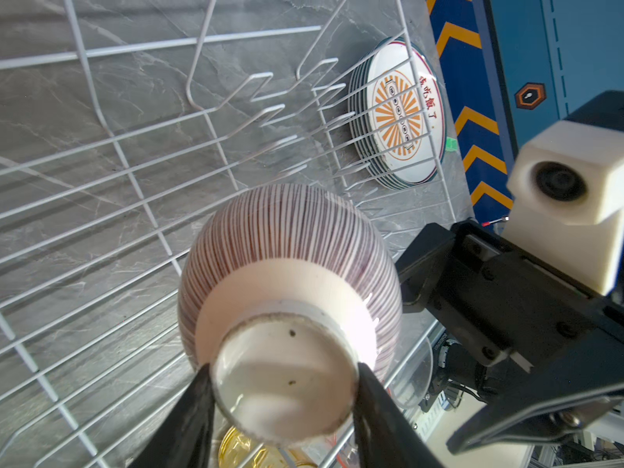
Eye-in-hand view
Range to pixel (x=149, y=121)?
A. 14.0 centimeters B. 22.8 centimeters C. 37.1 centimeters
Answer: B
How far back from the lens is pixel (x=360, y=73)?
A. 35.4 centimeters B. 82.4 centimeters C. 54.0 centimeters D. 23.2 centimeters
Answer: A
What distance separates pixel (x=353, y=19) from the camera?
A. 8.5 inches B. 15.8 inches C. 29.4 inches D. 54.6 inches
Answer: B
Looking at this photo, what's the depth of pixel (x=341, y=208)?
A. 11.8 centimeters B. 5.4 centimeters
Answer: A
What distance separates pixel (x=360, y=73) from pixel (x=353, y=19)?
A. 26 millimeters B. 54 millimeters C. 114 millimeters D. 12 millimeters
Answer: C
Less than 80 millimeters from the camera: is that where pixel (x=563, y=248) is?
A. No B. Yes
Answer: A
